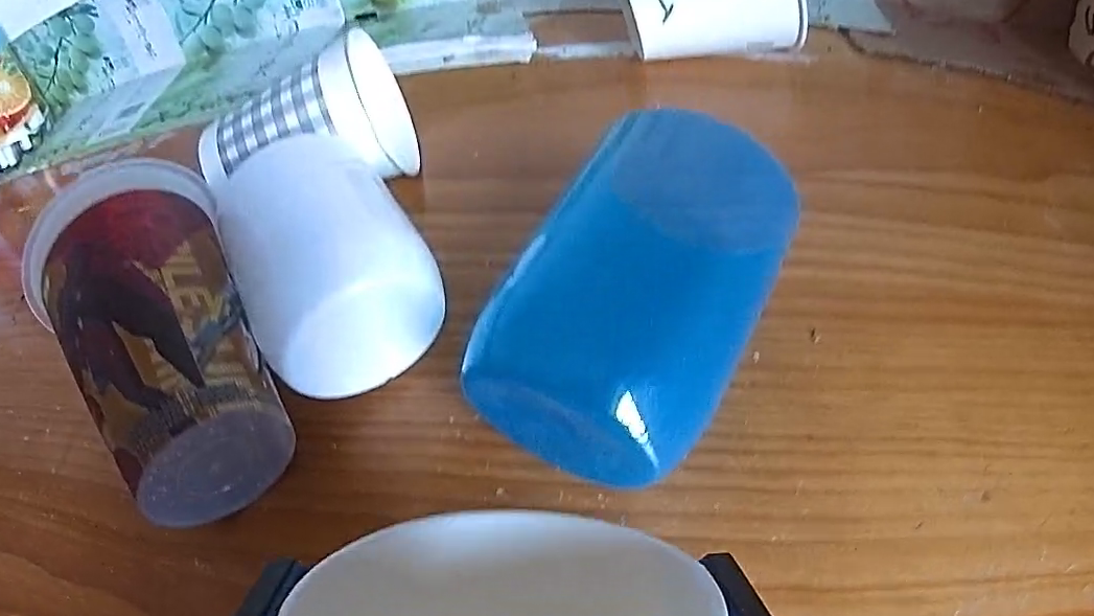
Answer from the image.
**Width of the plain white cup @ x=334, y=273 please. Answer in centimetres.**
The plain white cup @ x=334, y=273 is roughly 5.9 centimetres across.

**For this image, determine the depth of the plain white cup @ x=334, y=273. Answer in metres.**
The distance between the lens and the plain white cup @ x=334, y=273 is 0.183 metres.

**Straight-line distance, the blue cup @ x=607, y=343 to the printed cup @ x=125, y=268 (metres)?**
Going straight from the blue cup @ x=607, y=343 to the printed cup @ x=125, y=268 covers 0.152 metres.

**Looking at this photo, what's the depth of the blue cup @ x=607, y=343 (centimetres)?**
The distance between the lens and the blue cup @ x=607, y=343 is 15.2 centimetres.

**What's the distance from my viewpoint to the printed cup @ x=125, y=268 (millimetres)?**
Along the camera's viewing axis, the printed cup @ x=125, y=268 is 179 millimetres out.

